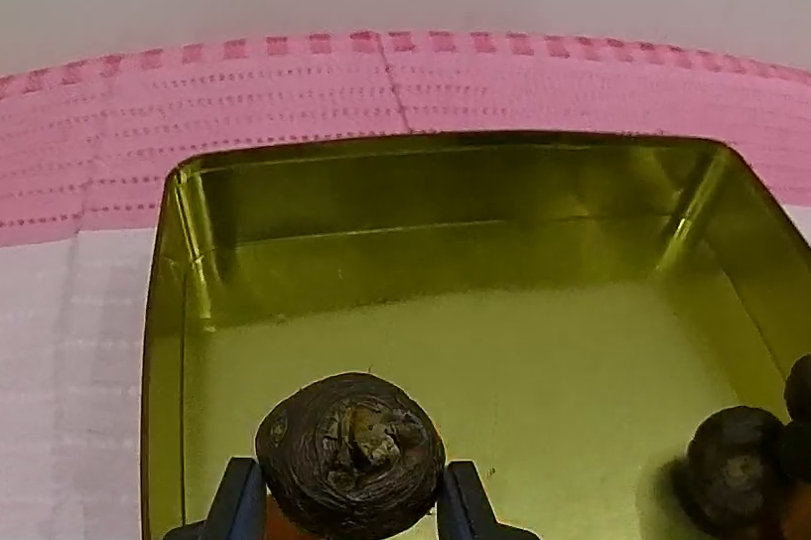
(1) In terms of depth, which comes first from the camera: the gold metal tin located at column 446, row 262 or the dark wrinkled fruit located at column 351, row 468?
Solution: The dark wrinkled fruit
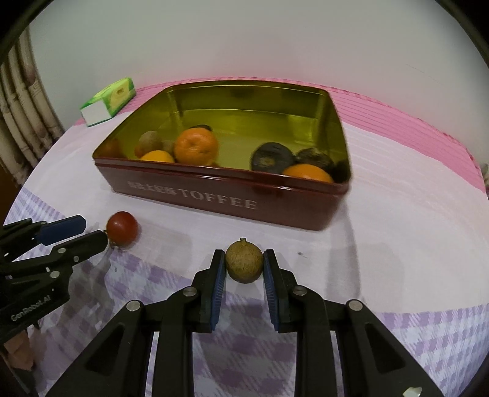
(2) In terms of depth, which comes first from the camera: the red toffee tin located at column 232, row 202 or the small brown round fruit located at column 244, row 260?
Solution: The small brown round fruit
